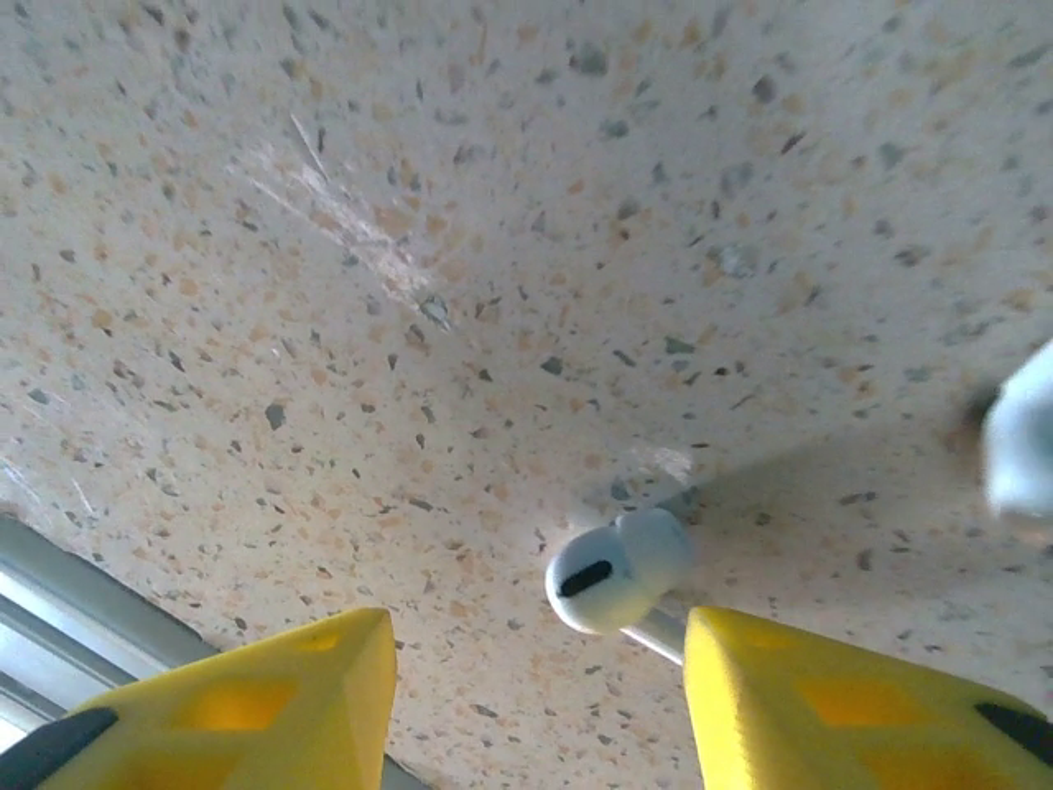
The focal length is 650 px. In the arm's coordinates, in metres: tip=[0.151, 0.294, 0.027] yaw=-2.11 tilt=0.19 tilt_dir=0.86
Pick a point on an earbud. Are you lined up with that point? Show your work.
Earbud: at (617, 570)
Where the gripper would land: (548, 599)
Offset right in the picture ≈ 0.011 m
Offset up in the picture ≈ 0.008 m
Picture right, in the arm's axes = (cos(yaw), sin(yaw)) = (cos(-2.11), sin(-2.11)) = (-0.513, -0.858)
Picture up, in the arm's axes = (-sin(yaw), cos(yaw)) = (0.858, -0.513)
Move = offset right · picture right + offset up · picture up = 0.011 · (-0.513, -0.858) + 0.008 · (0.858, -0.513) = (0.001, -0.014) m
Target = tip + move = (0.151, 0.294) + (0.001, -0.014) = (0.152, 0.280) m
Distance to move = √(0.001² + (-0.014)²) = 0.014 m
Lined up (within 0.02 m)? 0.014 < 0.02, so yes
